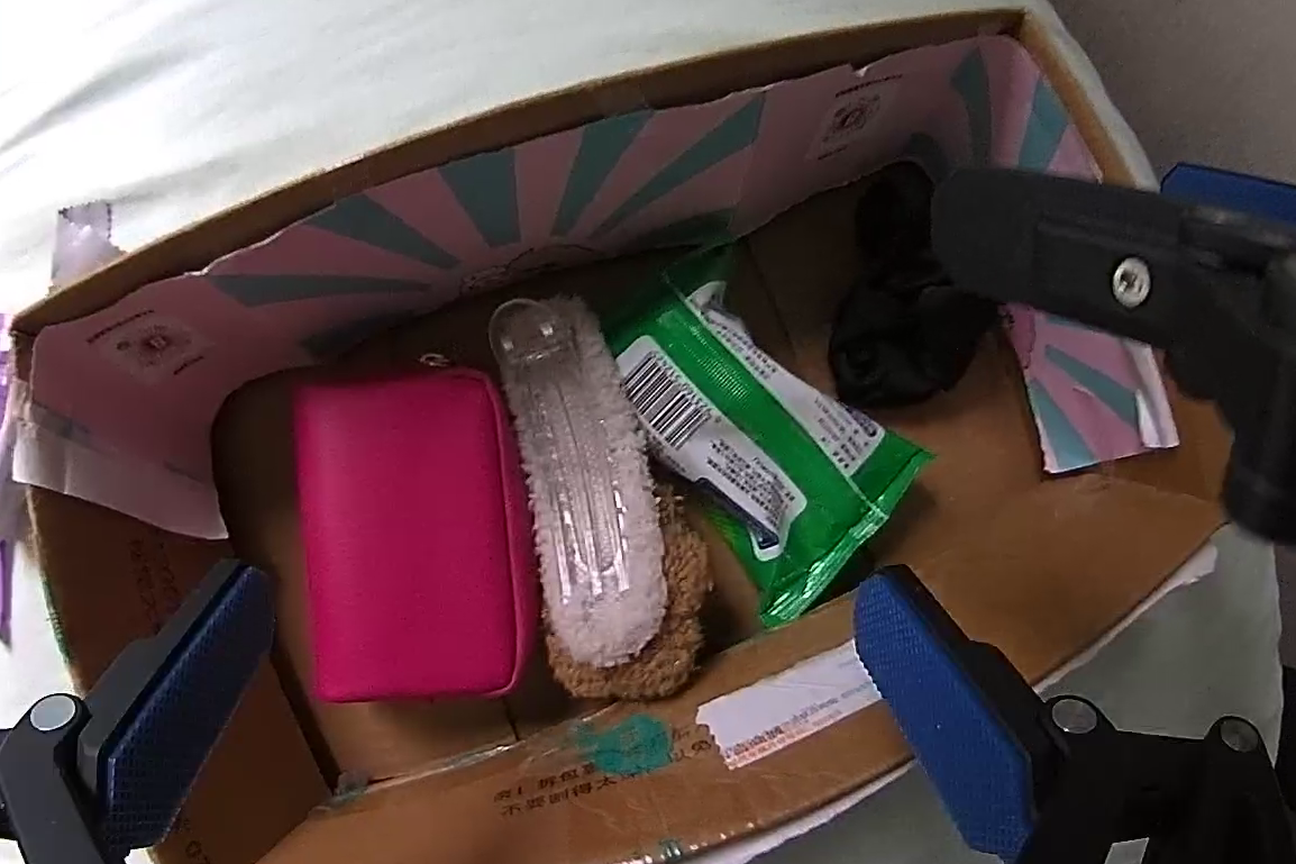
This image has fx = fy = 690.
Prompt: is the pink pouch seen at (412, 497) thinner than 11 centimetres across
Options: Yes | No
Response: Yes

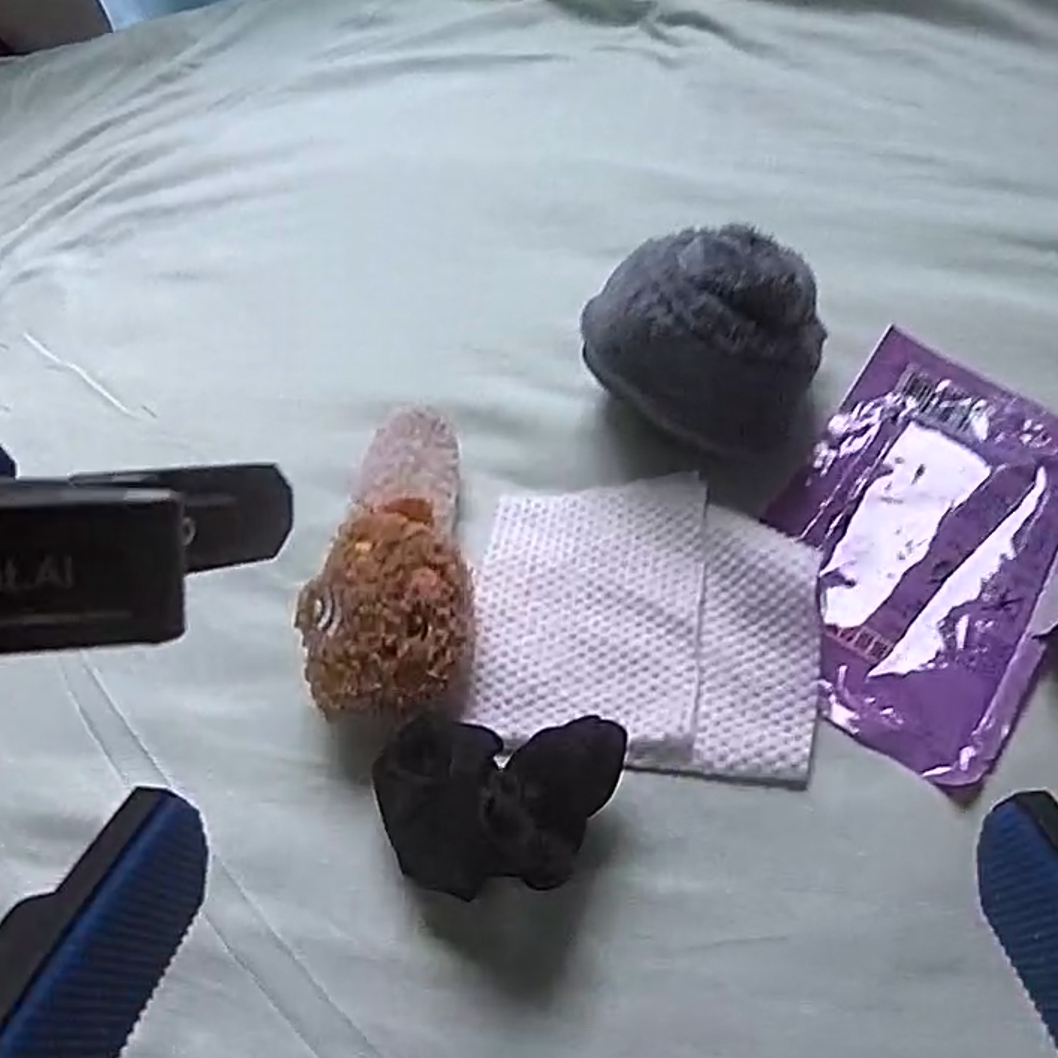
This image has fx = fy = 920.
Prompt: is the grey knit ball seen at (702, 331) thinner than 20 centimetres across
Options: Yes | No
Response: Yes

